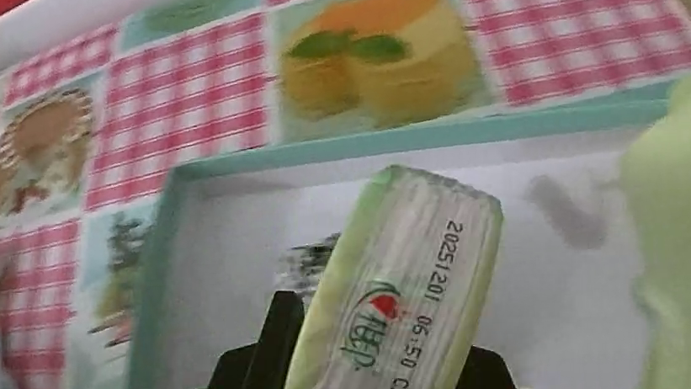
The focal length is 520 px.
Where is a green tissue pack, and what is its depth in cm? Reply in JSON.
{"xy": [392, 331], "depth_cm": 7.6}
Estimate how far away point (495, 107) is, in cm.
25.0
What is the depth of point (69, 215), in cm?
28.4
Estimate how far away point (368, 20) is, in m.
0.301
